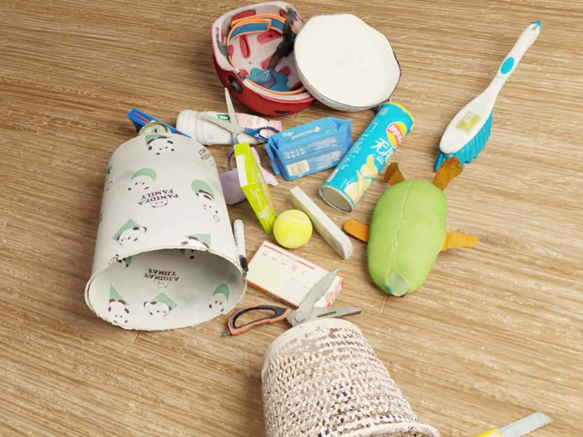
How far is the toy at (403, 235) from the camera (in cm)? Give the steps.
Edge pixels: (354, 236), (458, 158)
Real size across the line of sight ≈ 20.9 cm
Apparent size = √((458 - 354)² + (236 - 158)²) = 130 px
Focal length ≈ 560 px
Depth = focal length × real size / apparent size = 560 × 20.9 / 130 = 90.0 cm
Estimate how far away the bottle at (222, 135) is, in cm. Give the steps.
Edge pixels: (176, 124), (281, 130)
Real size across the line of sight ≈ 20.3 cm
Apparent size = √((281 - 176)² + (130 - 124)²) = 105 px
Depth = focal length × real size / apparent size = 560 × 20.3 / 105 = 108.3 cm
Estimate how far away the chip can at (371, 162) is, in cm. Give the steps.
Edge pixels: (403, 106), (330, 205)
Real size across the line of sight ≈ 21.8 cm
Apparent size = √((403 - 330)² + (205 - 106)²) = 123 px
Depth = focal length × real size / apparent size = 560 × 21.8 / 123 = 99.3 cm
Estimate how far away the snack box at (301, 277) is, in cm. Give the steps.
Edge pixels: (250, 259), (334, 300)
Real size across the line of sight ≈ 15.2 cm
Apparent size = √((334 - 250)² + (300 - 259)²) = 93 px
Depth = focal length × real size / apparent size = 560 × 15.2 / 93 = 91.5 cm
